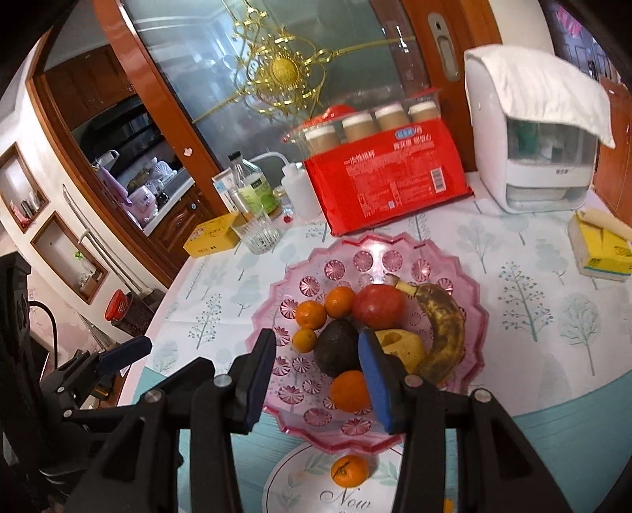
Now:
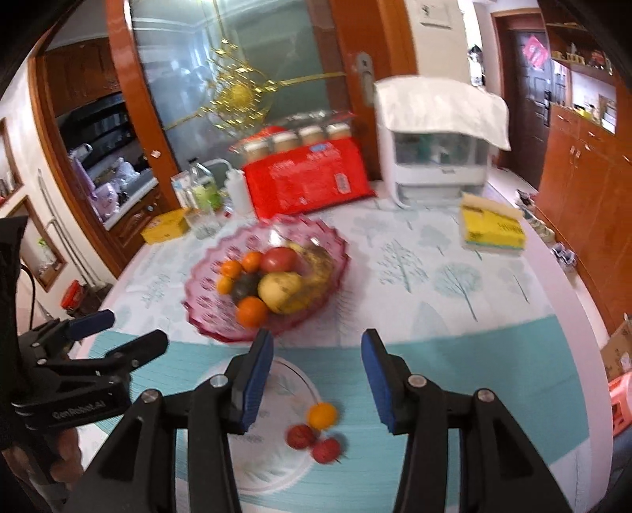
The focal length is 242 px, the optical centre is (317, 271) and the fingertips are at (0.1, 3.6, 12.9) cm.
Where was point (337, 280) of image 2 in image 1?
[473, 348]
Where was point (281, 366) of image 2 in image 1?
[388, 450]
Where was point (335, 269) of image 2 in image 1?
[467, 327]
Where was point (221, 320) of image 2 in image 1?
[305, 395]
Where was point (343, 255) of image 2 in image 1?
[477, 305]
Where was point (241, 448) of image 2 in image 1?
out of view
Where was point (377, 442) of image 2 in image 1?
out of view
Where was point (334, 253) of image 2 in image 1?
[460, 298]
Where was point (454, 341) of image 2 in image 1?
[574, 404]
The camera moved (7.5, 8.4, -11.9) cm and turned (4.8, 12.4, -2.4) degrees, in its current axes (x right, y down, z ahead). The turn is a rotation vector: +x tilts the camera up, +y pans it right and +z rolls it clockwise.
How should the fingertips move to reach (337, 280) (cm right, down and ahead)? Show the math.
Match in image 1: (473, 348)
Lens distortion: too large to triangulate
Estimated depth ≈ 32.1 cm
Right of the camera = (x − centre x) × depth / focal length = (337 − 317) × 32.1 / 242 = 2.7 cm
Down from the camera = (y − centre y) × depth / focal length = (280 − 271) × 32.1 / 242 = 1.2 cm
From the fingertips = (right, down, depth) − fingertips = (2.7, 1.2, 32.1) − (0.1, 3.6, 12.9) = (2.6, -2.4, 19.2) cm
Between the fingers? no
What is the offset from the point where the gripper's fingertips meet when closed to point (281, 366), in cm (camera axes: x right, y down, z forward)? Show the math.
Match in image 1: (388, 450)
Lens distortion: too large to triangulate
Estimated depth ≈ 31.6 cm
Right of the camera ≈ -4.9 cm
Down from the camera ≈ 13.2 cm
From the fingertips = (right, down, depth) − fingertips = (-4.9, 13.2, 31.6) − (0.1, 3.6, 12.9) = (-5.0, 9.6, 18.7) cm
Between the fingers? no
